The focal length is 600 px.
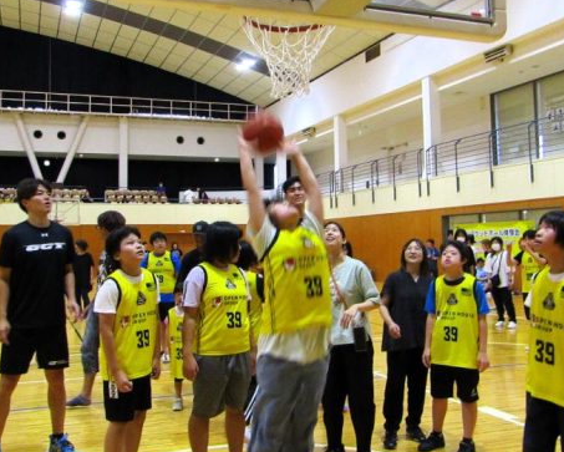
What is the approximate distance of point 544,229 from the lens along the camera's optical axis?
2.71 m

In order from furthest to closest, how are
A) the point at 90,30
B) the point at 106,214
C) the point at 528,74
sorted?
the point at 90,30 → the point at 528,74 → the point at 106,214

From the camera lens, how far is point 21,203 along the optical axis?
4037mm

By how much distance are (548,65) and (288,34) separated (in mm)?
9581

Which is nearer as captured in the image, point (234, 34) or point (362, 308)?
point (362, 308)

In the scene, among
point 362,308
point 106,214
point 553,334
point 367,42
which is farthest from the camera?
point 367,42

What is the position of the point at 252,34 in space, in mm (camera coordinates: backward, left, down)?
(-10278, 517, -3332)

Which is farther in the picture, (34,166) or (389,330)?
(34,166)

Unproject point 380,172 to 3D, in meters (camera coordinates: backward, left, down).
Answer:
(-24.25, -4.00, -2.19)

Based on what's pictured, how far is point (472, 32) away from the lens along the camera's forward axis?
513cm

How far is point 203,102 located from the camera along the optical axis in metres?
28.0

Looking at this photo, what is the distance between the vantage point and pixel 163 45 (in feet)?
79.9

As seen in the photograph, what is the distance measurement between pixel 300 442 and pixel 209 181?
2733cm

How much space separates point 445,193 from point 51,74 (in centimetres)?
1884

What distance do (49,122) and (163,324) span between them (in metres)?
21.5

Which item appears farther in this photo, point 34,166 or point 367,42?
point 34,166

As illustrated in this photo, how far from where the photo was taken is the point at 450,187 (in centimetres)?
1675

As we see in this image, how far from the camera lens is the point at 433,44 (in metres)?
17.1

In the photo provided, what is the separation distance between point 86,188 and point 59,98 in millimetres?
4215

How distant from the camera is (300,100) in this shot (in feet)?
81.8

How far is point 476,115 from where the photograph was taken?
19.6 metres

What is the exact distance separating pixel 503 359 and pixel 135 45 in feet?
73.0

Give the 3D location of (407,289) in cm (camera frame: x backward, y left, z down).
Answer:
(-459, -96, 48)
